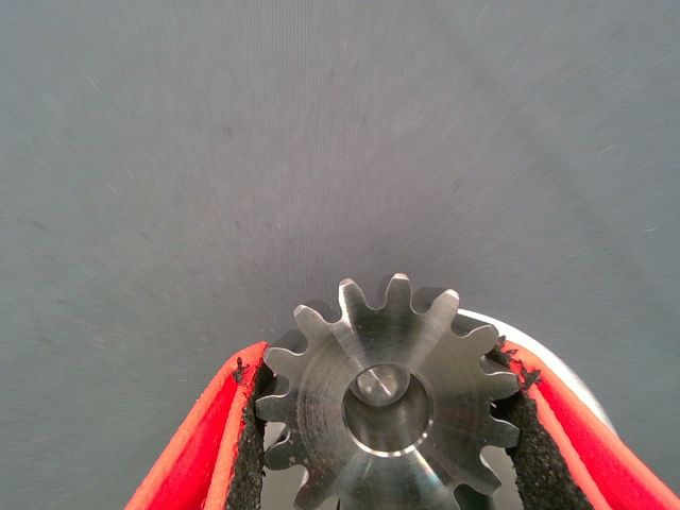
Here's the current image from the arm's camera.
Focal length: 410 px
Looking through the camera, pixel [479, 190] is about 13.7 centimeters away.
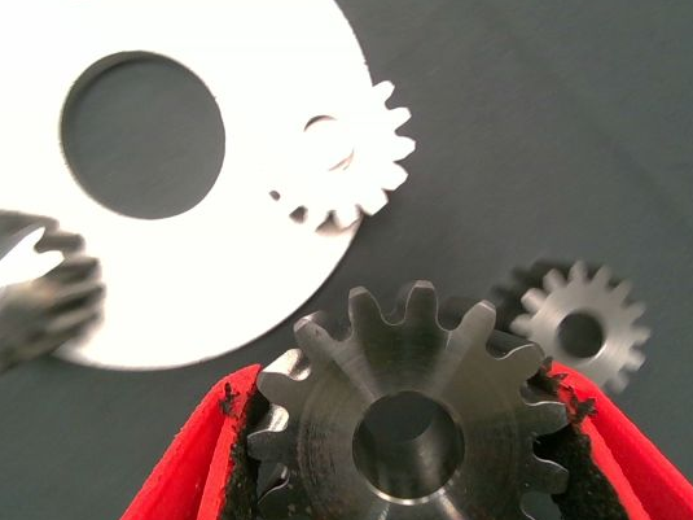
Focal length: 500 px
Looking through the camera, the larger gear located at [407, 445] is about 8.9 centimeters away.
